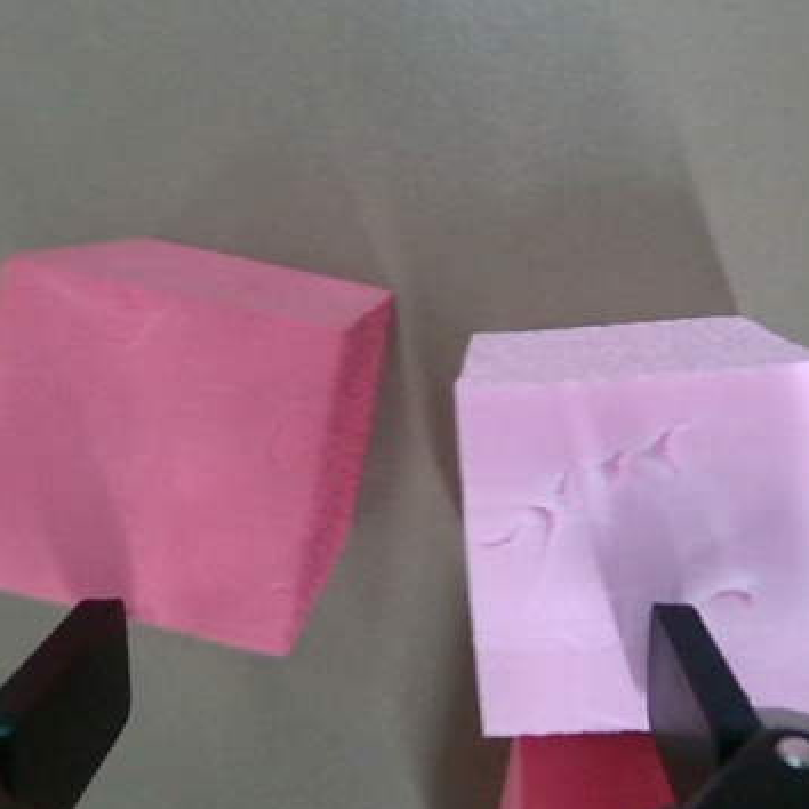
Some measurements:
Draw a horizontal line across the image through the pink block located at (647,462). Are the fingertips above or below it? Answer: Below.
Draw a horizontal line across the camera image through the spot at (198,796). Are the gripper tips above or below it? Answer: Above.
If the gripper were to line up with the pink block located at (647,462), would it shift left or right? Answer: Right.
